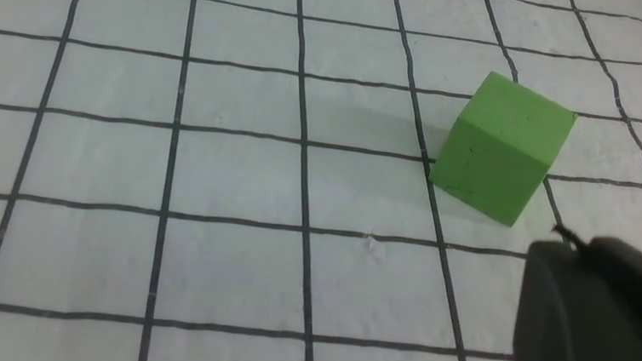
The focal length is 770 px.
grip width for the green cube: 34 millimeters
